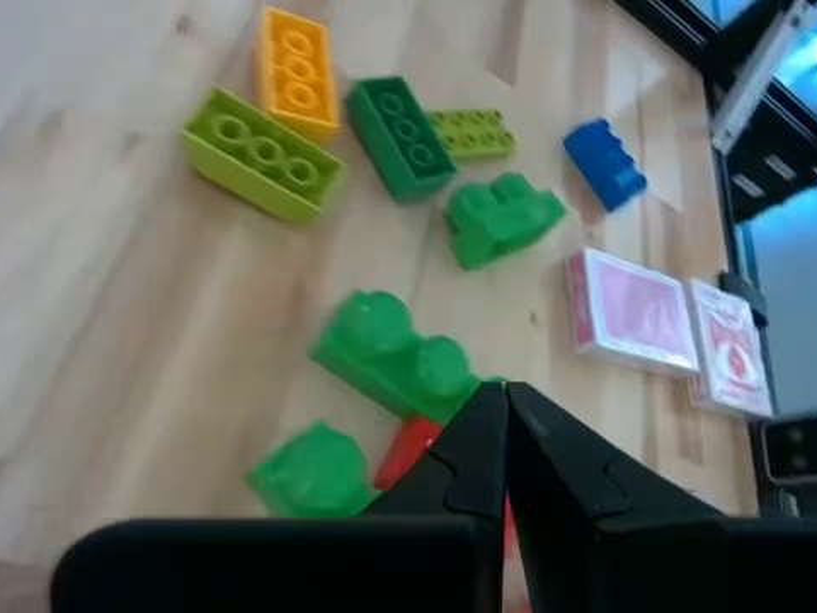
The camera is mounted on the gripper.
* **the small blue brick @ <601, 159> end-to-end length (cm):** 6.2
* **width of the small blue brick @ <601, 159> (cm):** 3.3
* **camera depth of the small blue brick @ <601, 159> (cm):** 38.7
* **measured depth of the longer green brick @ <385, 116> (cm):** 28.8
